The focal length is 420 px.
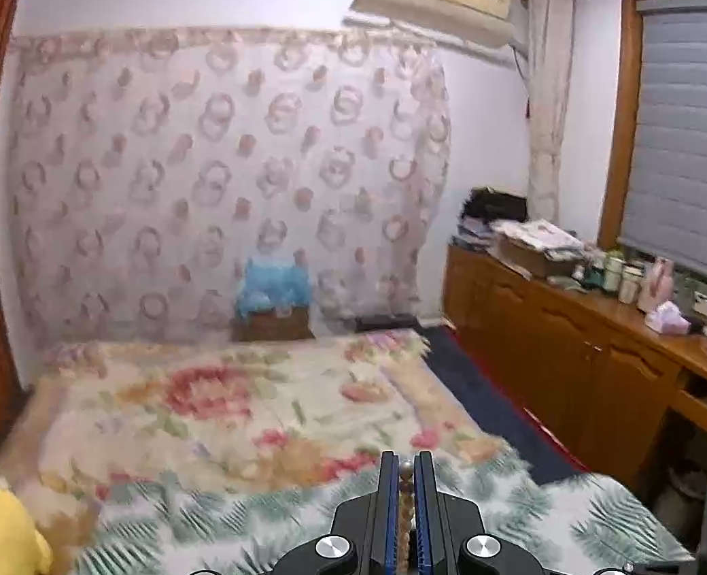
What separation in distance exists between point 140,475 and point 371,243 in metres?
1.688

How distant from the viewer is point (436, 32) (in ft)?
6.543

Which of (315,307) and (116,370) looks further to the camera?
(315,307)

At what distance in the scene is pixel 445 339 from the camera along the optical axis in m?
1.559

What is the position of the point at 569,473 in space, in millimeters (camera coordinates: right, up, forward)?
(517, -437, 835)

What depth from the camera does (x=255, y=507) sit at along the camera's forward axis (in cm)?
71.6

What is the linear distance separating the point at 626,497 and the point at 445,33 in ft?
7.705

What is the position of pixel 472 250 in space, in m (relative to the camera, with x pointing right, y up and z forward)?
(0.650, 0.214, 2.244)

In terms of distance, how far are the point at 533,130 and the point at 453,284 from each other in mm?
1001

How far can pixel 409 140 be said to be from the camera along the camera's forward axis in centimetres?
213.3

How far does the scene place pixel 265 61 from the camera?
1.812 metres

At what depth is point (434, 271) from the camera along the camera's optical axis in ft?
7.929

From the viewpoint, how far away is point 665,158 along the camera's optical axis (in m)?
1.493

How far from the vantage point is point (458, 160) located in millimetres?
2260

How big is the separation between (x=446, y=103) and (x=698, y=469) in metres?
2.189

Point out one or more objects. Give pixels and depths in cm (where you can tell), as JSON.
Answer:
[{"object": "bed", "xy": [245, 415], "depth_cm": 104.8}, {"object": "beaded necklace", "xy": [406, 527]}]

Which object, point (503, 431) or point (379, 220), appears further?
point (379, 220)

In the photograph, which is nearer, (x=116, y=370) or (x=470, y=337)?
(x=116, y=370)
